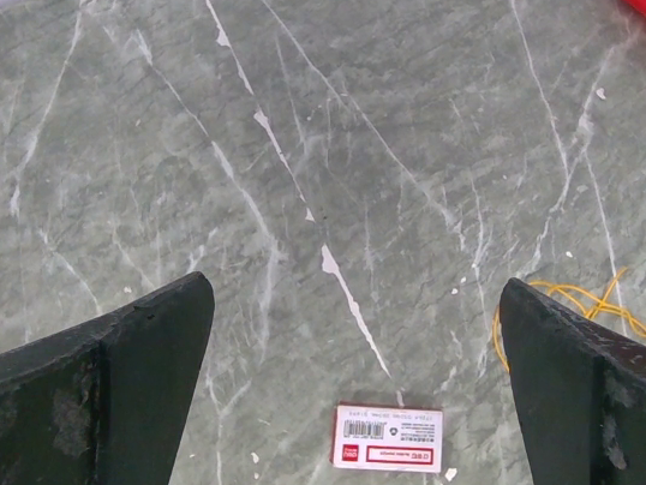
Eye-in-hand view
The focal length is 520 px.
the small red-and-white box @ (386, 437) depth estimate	32.9 centimetres
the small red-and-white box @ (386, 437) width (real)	3.8 centimetres
